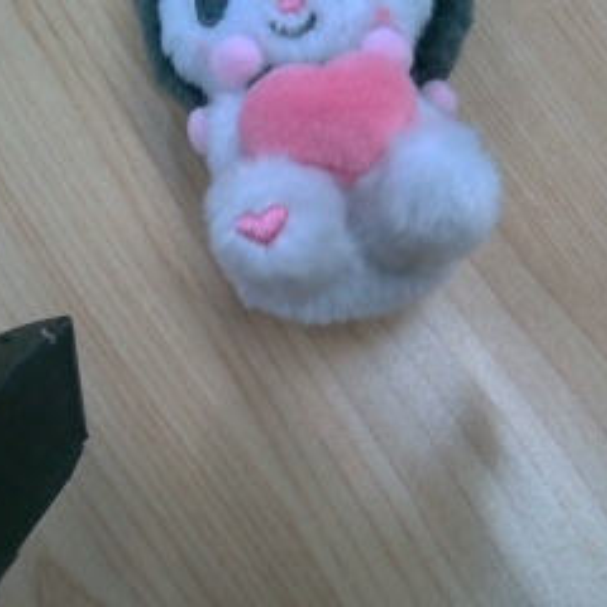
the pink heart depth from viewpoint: 9.1 centimetres
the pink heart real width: 2.7 centimetres
